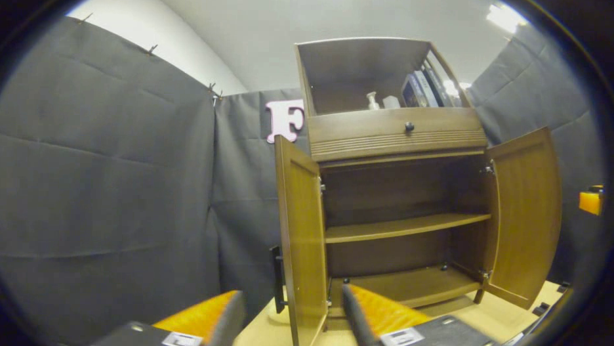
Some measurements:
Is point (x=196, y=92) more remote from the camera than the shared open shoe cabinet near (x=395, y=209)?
Yes.
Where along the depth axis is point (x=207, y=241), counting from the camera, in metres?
That's 0.976 metres.
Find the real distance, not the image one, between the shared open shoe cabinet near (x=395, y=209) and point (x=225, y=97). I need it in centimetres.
roughly 140.1 centimetres
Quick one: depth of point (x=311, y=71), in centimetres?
The depth is 95.2 centimetres.
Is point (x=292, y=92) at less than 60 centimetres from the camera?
No.
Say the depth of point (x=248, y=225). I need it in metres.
1.116 metres or so.
